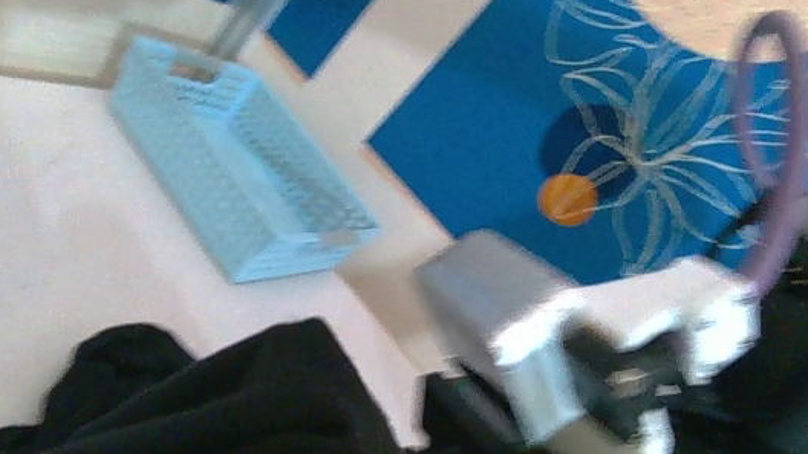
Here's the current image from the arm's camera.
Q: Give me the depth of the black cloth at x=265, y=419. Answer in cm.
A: 10.3 cm
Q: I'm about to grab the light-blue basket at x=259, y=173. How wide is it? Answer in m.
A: 0.314 m
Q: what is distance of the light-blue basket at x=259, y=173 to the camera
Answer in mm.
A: 796 mm
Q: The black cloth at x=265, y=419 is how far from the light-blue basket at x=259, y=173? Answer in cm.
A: 72.1 cm
